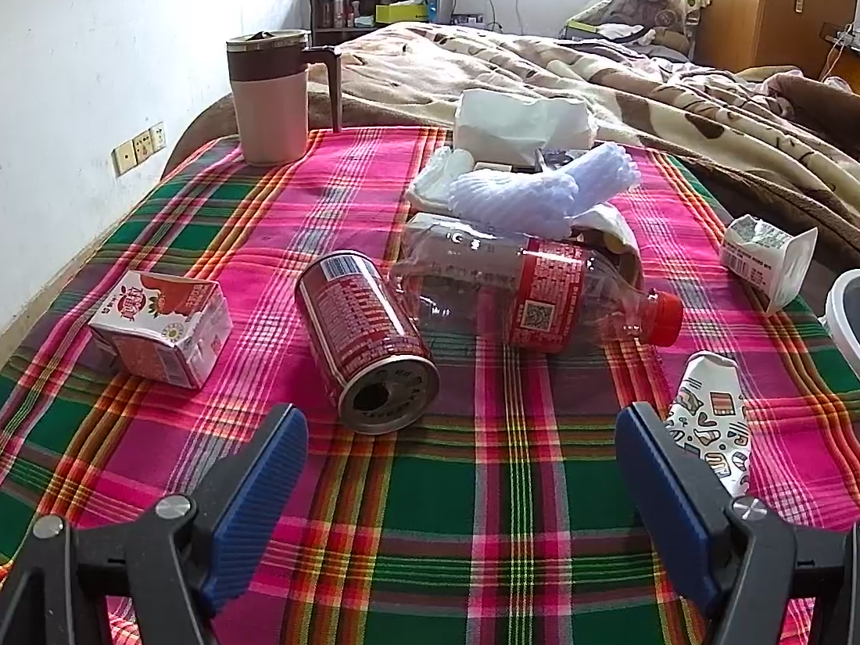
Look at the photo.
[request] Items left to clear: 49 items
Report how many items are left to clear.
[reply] There are 49 items left to clear.
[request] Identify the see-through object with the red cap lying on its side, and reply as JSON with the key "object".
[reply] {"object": "plastic bottle"}
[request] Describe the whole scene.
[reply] A surface covered with a bright pink and green plaid cloth holds a lidded mug, a metal can, an empty plastic bottle, small cartons and some crumpled white items. Two gripper fingers with blue pads reach in from the bottom of the view. Behind the cloth is a bed with a rumpled brown and cream patterned blanket, and a white wall is on the left.
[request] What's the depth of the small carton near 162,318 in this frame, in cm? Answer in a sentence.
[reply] The small carton near 162,318 sits about 22.4 centimeters away.
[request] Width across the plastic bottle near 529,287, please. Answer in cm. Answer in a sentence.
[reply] I'd estimate 5.6 centimeters.
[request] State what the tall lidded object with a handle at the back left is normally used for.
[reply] Holding drinks
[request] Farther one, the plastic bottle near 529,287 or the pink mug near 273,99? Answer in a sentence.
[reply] I think the pink mug.
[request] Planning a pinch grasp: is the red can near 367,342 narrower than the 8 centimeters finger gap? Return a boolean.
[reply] True
